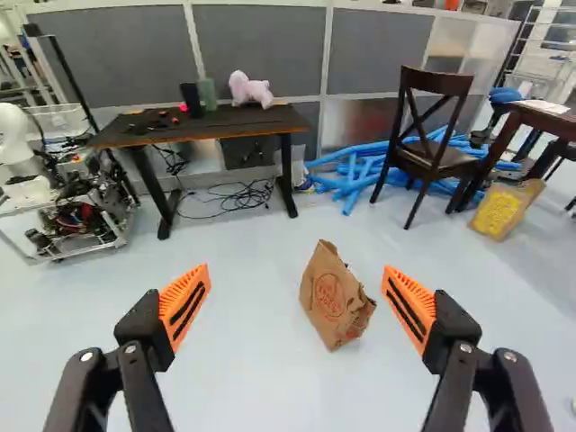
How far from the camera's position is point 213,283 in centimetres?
116.4

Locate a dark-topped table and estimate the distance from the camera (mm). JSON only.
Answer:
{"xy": [225, 126], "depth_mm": 1152}

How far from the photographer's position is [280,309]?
3.466 feet

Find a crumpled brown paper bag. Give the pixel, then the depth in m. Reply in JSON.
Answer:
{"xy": [335, 298], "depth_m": 0.884}

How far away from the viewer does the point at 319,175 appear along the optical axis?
204.1cm

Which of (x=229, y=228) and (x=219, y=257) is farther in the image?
(x=229, y=228)

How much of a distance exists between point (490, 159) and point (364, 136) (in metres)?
0.977

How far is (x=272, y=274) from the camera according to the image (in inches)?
47.85

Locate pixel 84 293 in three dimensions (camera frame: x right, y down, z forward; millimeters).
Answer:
(-1129, 363, 1106)

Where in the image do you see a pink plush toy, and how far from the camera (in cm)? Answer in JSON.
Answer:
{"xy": [249, 88], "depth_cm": 140.9}

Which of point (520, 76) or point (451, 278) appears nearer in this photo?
point (451, 278)

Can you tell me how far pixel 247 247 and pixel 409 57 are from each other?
1.936 meters

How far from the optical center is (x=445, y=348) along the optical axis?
0.110 meters

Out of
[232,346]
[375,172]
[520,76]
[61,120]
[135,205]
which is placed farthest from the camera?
[520,76]

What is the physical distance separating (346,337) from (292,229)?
78.5cm

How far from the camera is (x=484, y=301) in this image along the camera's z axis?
1095 mm

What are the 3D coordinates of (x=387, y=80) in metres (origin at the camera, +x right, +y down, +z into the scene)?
(0.737, -1.187, 1.742)

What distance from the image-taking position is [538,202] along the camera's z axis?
1772 mm

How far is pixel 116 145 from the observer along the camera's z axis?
1.037 m

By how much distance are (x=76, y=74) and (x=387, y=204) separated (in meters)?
2.294
